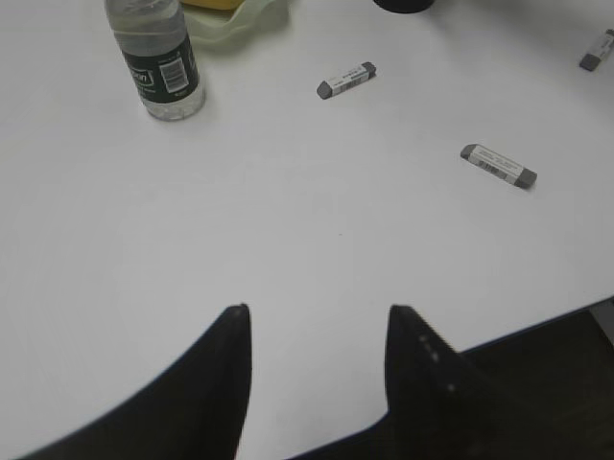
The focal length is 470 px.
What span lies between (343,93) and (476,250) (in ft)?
0.67

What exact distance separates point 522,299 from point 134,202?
321 mm

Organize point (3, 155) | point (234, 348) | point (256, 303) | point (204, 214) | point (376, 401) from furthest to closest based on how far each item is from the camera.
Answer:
point (3, 155) → point (204, 214) → point (256, 303) → point (376, 401) → point (234, 348)

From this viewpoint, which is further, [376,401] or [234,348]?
[376,401]

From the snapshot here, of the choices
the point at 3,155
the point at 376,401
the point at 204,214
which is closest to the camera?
the point at 376,401

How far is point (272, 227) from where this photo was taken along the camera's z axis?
15.37 inches

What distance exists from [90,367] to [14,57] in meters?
0.36

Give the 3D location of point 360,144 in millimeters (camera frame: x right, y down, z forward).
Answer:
(49, -64, 439)

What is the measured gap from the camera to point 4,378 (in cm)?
32.7

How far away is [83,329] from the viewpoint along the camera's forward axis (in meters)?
0.34

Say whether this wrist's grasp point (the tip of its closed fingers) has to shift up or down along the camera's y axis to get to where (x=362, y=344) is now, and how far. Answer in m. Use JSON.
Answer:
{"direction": "down", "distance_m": 0.062}

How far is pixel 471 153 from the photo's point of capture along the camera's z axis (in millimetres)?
421

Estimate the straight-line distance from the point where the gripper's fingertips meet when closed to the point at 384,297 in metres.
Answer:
0.24

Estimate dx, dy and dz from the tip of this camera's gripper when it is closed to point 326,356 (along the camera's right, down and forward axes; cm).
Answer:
(1.1, 6.9, 21.3)

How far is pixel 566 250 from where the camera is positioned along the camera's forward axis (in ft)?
1.24

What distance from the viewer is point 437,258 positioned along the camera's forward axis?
0.37 meters

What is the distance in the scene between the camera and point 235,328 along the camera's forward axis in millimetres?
102

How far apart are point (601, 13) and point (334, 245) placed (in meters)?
0.43

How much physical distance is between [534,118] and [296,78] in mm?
236

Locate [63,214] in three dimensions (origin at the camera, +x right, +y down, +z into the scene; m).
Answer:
(-0.205, 0.001, 0.399)

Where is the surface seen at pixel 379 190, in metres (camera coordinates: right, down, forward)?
(0.062, -0.020, 0.411)

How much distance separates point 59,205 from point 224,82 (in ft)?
0.65

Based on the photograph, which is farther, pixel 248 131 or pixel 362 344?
pixel 248 131

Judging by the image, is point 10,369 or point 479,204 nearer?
point 10,369

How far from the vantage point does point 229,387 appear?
96 mm

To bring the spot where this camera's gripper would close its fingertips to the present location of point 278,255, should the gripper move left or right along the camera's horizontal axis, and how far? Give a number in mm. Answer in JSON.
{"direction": "left", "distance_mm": 25}

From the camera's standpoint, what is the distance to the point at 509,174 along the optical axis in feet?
1.34
